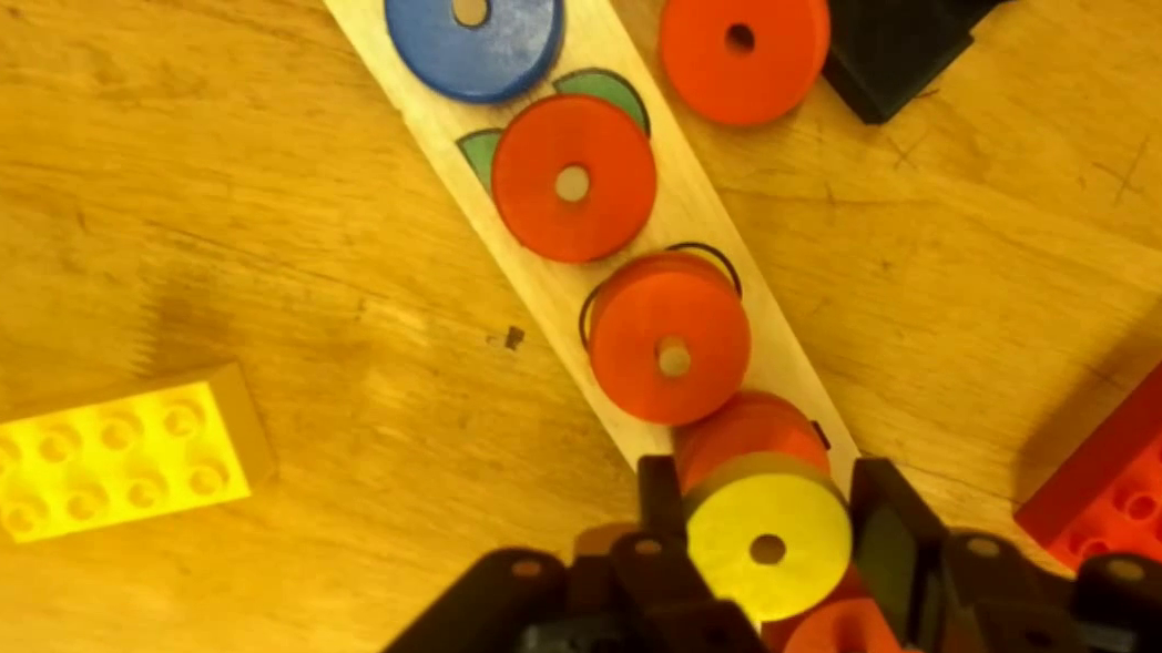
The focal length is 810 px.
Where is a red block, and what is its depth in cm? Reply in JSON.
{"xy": [1161, 466], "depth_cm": 20.7}
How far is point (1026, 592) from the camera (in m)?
0.11
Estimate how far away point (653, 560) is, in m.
0.12
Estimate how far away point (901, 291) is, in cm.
21.1
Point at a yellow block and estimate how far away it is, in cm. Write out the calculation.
Position in the image: (120, 455)
Opposite edges: (105, 400), (136, 520)
Apparent span = sqrt((136 - 105)^2 + (520 - 400)^2) = 124 px
True span ≈ 3.1 cm
Distance from the camera = focal length * true span / apparent span = 810 * 3.1 / 124 = 20.2 cm
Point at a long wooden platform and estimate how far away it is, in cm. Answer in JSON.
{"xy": [679, 189], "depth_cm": 19.2}
